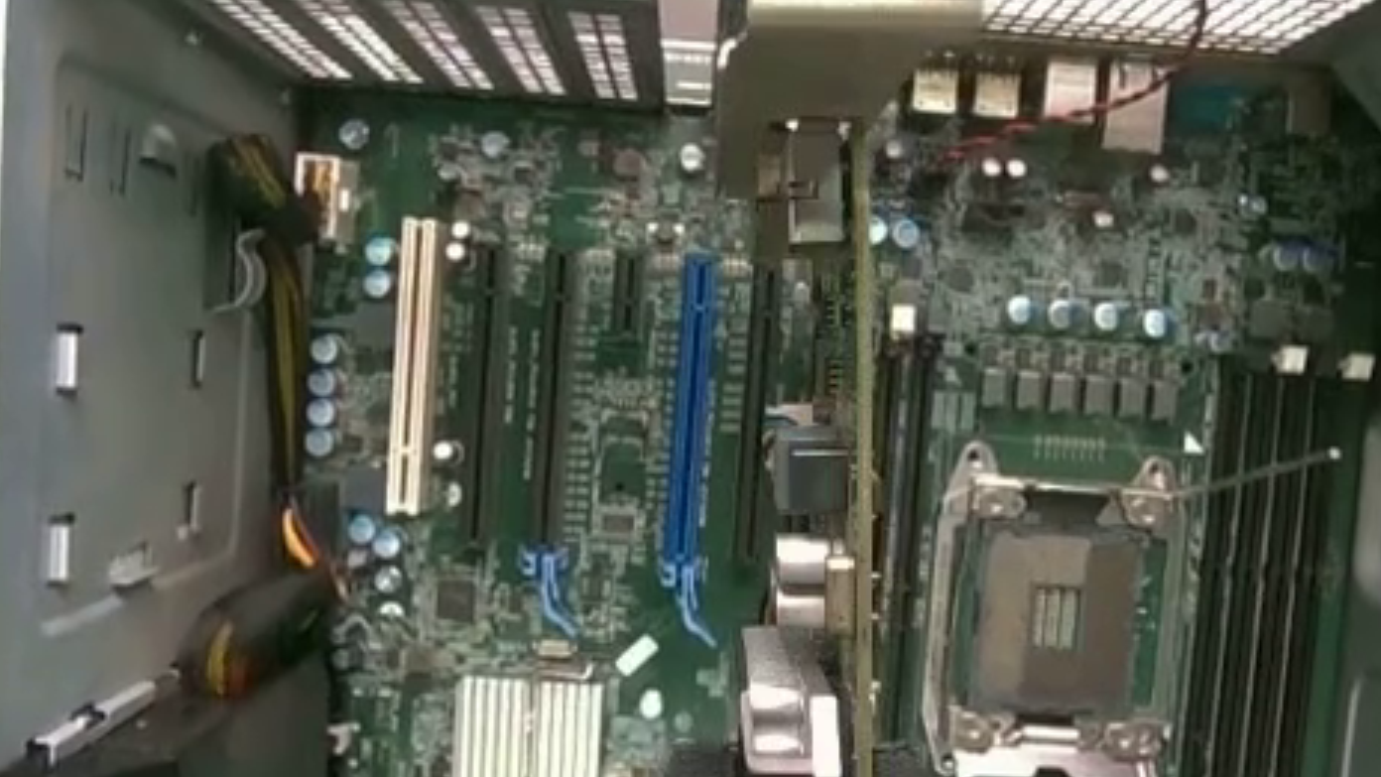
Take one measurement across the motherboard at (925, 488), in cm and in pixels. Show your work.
Real span ≈ 31.0 cm
Edge pixels: (319, 488), (1346, 488)
Apparent span = 1346 - 319 = 1027 px
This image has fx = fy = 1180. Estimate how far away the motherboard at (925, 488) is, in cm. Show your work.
Depth = focal length × real span / apparent span = 1180 × 31.0 / 1027 = 35.6 cm
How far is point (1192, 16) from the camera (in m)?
0.286
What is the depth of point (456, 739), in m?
0.350
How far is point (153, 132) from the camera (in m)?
0.260
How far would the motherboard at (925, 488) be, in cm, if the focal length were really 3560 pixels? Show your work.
Depth = focal length × real span / apparent span = 3560 × 31.0 / 1027 = 107.5 cm
